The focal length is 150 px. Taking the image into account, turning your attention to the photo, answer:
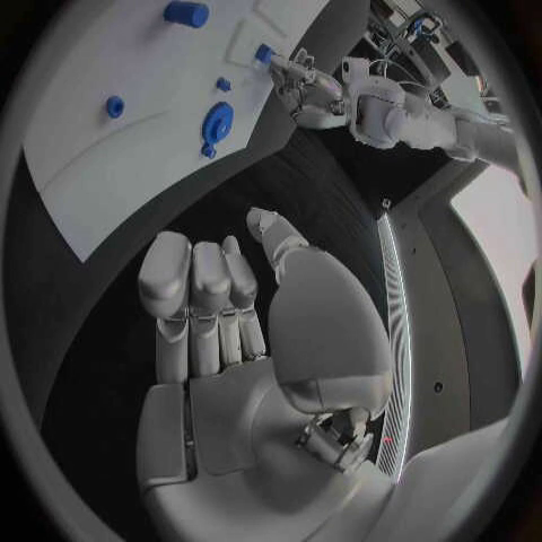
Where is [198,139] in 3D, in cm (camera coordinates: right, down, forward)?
(-10.5, -16.2, 18.7)

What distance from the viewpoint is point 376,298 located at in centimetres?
128.7

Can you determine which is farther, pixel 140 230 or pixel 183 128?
pixel 140 230

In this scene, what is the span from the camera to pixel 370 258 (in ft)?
4.938

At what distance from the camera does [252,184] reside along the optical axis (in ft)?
3.173

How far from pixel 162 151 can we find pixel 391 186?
9.601ft

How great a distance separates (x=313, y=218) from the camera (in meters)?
1.165

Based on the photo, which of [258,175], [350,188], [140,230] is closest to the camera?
[140,230]

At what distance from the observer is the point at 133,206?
0.152 metres

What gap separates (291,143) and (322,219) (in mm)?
886

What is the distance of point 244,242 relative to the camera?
0.799 meters

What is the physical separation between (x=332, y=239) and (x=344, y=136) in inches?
73.05

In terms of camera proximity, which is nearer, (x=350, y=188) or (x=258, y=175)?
(x=258, y=175)

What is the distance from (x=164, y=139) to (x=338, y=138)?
110.27 inches

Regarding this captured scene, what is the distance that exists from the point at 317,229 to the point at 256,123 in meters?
0.938

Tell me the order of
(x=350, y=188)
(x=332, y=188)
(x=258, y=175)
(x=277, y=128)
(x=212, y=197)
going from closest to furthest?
(x=277, y=128), (x=212, y=197), (x=258, y=175), (x=332, y=188), (x=350, y=188)

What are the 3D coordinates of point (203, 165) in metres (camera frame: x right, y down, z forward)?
(-0.119, -0.160, 0.248)

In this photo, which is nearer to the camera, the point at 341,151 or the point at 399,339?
the point at 399,339

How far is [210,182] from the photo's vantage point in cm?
33.1

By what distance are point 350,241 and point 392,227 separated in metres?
1.223

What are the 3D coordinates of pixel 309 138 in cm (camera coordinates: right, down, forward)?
(66.0, -161.8, 192.9)

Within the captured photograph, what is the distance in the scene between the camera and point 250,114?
0.817ft

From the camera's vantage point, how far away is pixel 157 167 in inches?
6.05
